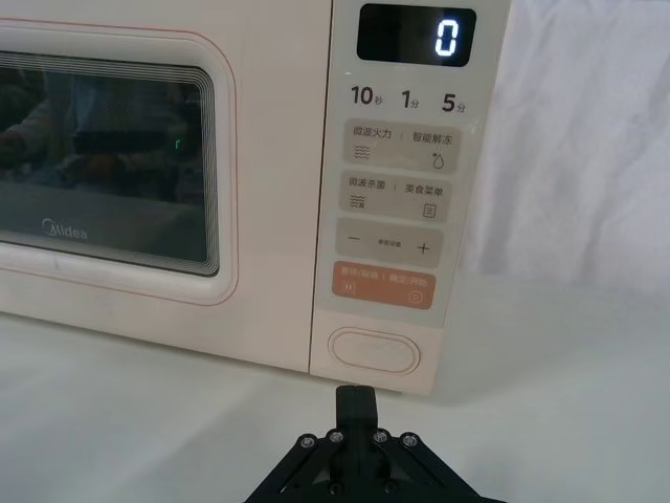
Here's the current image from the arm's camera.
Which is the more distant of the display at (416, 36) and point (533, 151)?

point (533, 151)

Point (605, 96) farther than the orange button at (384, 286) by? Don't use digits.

two hundred twenty-three millimetres

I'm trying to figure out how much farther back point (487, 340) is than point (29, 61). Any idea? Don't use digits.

one hundred nineteen millimetres

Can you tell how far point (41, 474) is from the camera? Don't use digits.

two hundred ten millimetres

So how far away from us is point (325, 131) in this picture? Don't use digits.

two hundred fifteen millimetres

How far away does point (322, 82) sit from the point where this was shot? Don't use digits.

two hundred six millimetres

